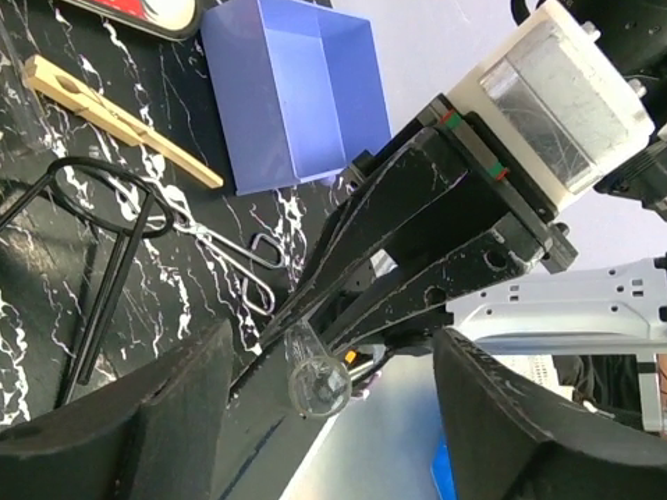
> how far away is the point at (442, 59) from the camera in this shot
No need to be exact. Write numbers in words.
seven hundred sixty millimetres
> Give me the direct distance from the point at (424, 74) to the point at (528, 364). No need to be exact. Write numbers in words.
five hundred eighty-five millimetres
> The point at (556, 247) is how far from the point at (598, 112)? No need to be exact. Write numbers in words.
seventy-five millimetres
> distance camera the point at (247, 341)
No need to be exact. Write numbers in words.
five hundred nine millimetres
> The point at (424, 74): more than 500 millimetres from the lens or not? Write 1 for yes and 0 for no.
1
